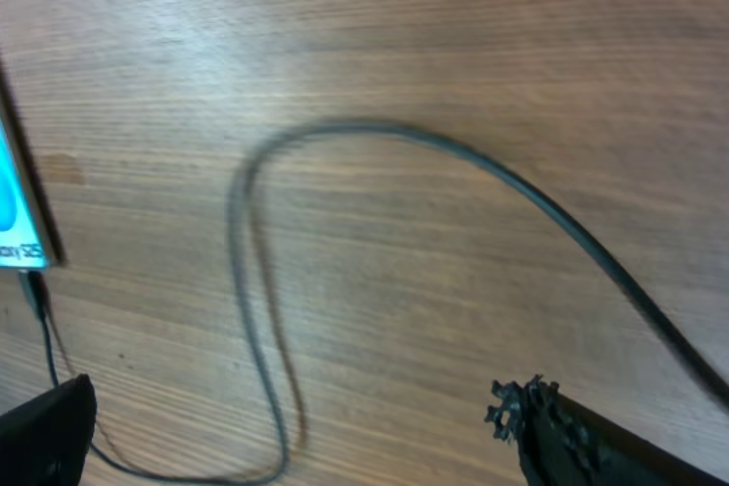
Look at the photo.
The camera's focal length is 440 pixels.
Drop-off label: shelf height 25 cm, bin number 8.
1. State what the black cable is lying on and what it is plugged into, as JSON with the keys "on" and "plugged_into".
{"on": "wooden surface", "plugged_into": "device with a lit blue screen"}
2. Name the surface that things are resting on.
A brown wood-grain surface
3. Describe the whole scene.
A long black cable curves across a brown wood-grain surface and plugs into a device with a blue screen, partly visible at the left edge. Dark gripper fingers reach in from the lower left and lower right corners.
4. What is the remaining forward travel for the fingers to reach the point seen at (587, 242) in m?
0.063
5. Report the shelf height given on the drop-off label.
25 cm
